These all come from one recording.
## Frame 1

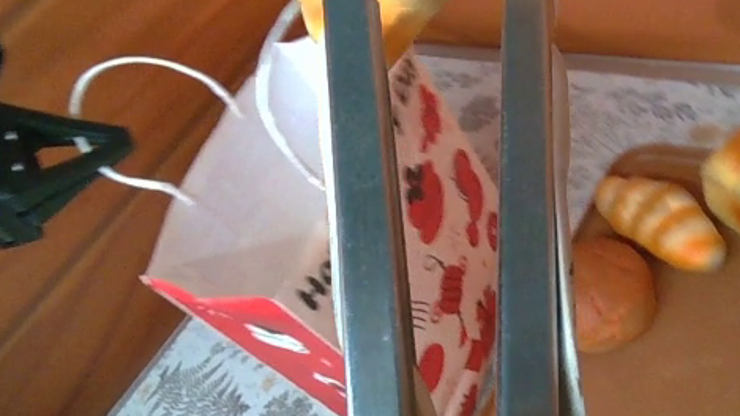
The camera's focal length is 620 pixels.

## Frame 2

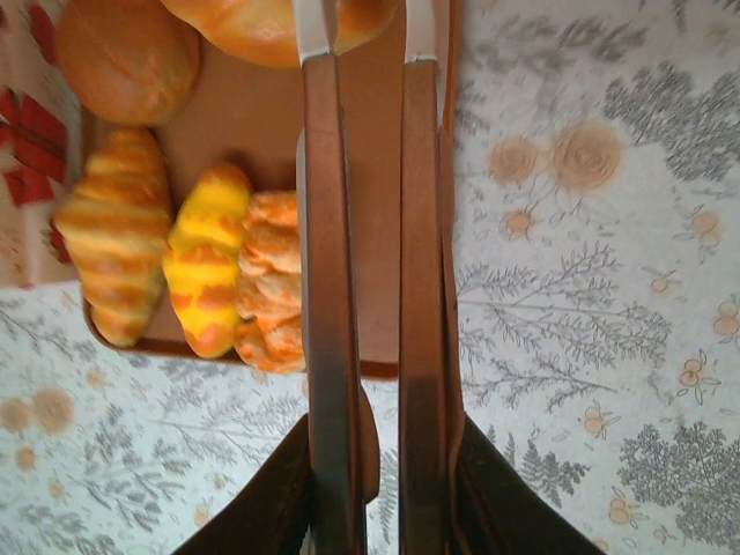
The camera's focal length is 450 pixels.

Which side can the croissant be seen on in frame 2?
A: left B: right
A

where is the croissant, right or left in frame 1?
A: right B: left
A

